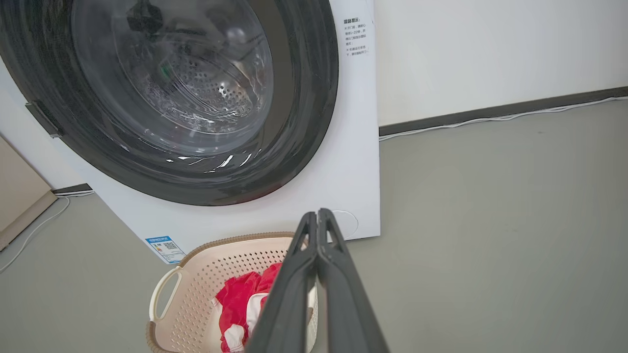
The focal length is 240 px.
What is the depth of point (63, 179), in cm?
98.2
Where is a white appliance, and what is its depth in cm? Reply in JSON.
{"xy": [158, 195], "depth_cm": 47.1}
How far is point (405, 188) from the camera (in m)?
0.700
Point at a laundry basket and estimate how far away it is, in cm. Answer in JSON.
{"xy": [182, 331], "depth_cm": 44.6}
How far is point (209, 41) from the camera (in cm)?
37.8
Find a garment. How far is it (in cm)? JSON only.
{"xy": [241, 298], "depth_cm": 52.2}
